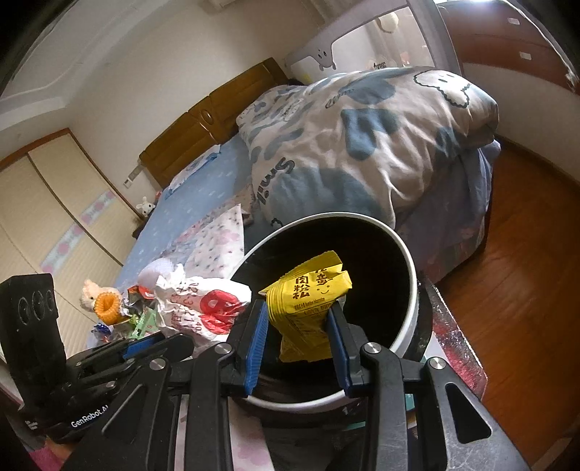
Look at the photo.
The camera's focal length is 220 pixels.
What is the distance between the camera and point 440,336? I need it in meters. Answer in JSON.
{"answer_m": 0.406}
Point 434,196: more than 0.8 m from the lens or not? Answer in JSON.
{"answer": false}
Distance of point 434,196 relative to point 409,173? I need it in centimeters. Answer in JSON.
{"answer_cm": 15.3}
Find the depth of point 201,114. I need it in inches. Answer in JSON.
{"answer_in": 72.1}
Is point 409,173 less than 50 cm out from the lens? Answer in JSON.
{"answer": true}
